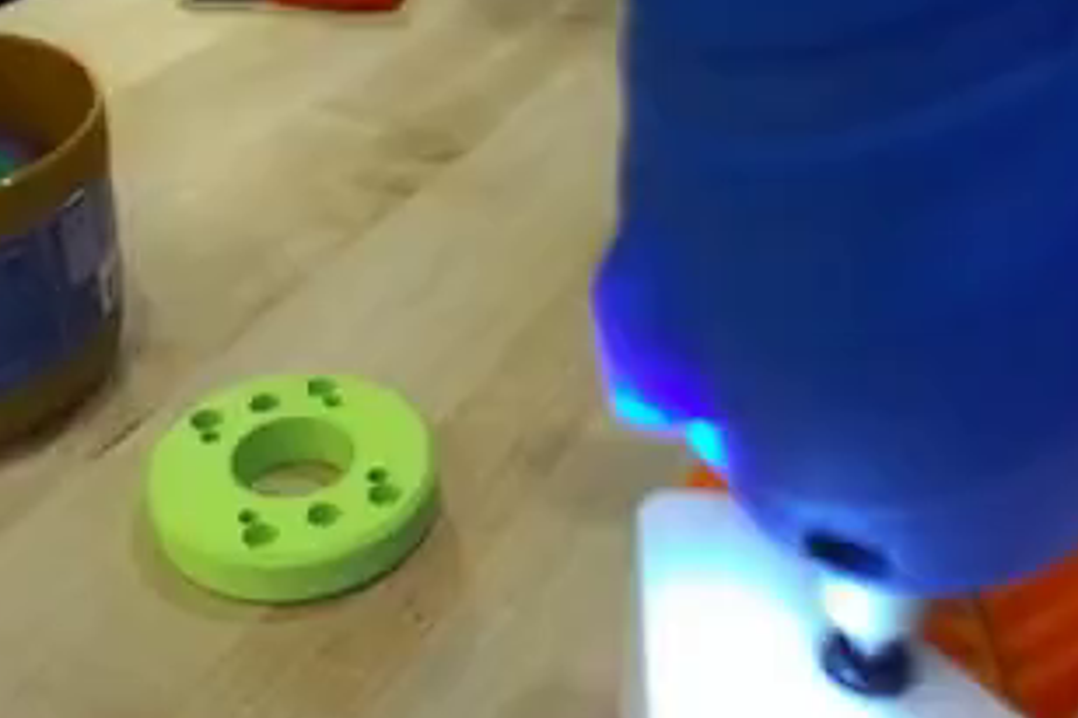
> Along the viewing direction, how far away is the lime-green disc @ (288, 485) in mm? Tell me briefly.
Maybe 409 mm.
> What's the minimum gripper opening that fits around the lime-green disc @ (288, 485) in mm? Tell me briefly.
Approximately 86 mm.
